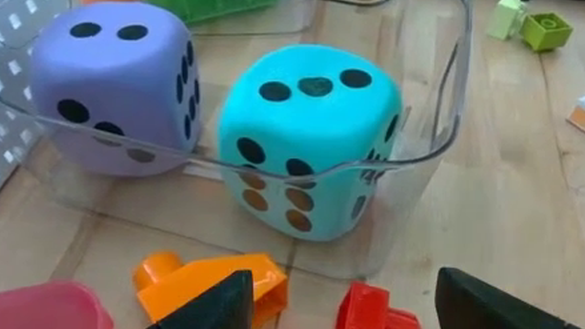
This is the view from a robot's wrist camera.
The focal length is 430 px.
Which way, left or right, should a helper shove the purple die at pixel (113,68), as seen by the camera, so the gap between it and the gripper grows?
Answer:
Left
Is it wrong to say the purple die at pixel (113,68) isn't to the left of the teal die at pixel (309,119)?
Answer:
Yes
